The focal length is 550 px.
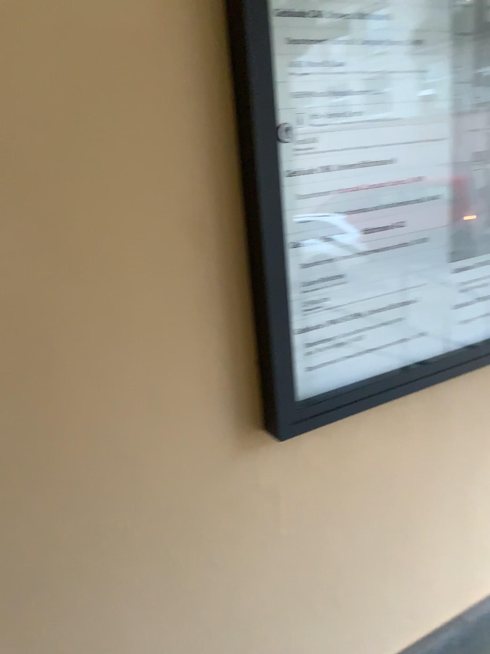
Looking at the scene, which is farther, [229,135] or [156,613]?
[156,613]

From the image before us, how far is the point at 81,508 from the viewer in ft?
3.06

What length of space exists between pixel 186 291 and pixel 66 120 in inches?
12.9

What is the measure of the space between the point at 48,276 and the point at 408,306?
73 centimetres

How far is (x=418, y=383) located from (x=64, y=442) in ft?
2.47

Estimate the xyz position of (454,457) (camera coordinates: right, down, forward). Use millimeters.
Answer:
(534, 348, 1384)

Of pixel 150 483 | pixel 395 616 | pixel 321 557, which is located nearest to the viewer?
pixel 150 483

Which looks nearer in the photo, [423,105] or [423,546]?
[423,105]

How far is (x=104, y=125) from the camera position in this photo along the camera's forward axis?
2.69ft

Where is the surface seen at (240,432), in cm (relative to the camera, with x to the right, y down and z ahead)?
(-1, 22, 107)

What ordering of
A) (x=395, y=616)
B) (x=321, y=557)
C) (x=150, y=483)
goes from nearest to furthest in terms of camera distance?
(x=150, y=483) → (x=321, y=557) → (x=395, y=616)

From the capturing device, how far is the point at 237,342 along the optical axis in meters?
1.02

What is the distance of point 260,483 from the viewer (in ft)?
3.67

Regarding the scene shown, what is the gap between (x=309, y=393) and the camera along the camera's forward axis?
1.10 m

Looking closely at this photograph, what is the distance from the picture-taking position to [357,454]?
124cm

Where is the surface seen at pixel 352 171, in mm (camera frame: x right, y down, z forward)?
(208, -286, 1049)

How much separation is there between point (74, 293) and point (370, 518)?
0.91 m

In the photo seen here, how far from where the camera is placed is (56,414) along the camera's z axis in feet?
2.87

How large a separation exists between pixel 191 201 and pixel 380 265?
0.43m

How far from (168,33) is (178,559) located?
3.05ft

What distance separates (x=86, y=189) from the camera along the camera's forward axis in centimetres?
83

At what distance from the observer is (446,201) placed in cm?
114
